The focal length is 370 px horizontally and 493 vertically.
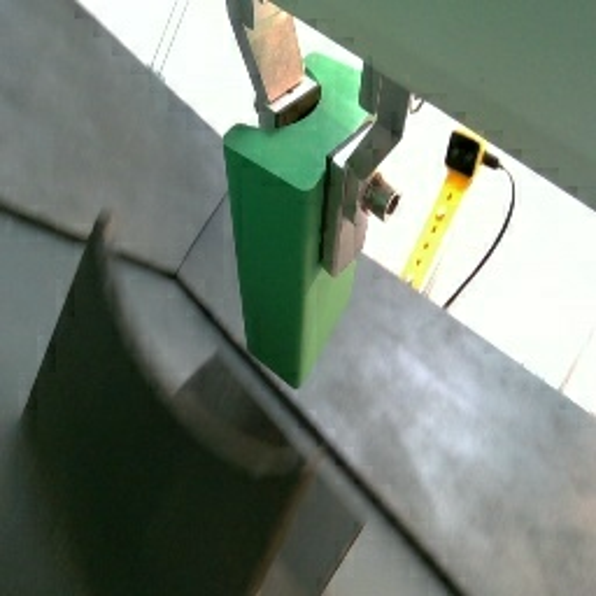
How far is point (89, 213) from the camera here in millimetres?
363

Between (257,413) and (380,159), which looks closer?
(380,159)

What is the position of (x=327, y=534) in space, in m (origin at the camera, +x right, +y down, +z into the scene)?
(0.017, 0.085, 0.175)

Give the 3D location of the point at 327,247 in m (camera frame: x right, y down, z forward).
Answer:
(0.012, -0.013, 0.122)

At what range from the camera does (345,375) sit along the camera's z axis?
1.188ft

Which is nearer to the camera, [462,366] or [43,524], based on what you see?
[43,524]

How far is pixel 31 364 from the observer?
0.185 metres

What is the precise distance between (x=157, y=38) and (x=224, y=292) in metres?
0.733

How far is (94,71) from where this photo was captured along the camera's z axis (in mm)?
391

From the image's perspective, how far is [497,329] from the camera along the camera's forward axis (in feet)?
1.564

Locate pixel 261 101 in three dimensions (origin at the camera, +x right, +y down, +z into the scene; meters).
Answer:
(-0.009, -0.049, 0.118)

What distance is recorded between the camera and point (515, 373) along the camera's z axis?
365 millimetres

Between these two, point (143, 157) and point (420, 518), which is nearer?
point (420, 518)

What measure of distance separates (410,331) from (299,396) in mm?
138

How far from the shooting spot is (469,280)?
497 mm

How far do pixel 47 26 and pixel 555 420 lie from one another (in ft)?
1.845

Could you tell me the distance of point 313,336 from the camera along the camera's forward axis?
0.157 metres

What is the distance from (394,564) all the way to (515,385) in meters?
0.201

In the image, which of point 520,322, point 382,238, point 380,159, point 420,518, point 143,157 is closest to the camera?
point 380,159

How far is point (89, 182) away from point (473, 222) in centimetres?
49.1

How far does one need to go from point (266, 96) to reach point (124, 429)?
9.6 cm

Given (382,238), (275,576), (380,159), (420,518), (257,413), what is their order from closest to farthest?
(380,159)
(275,576)
(257,413)
(420,518)
(382,238)

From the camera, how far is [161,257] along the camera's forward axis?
17.12 inches
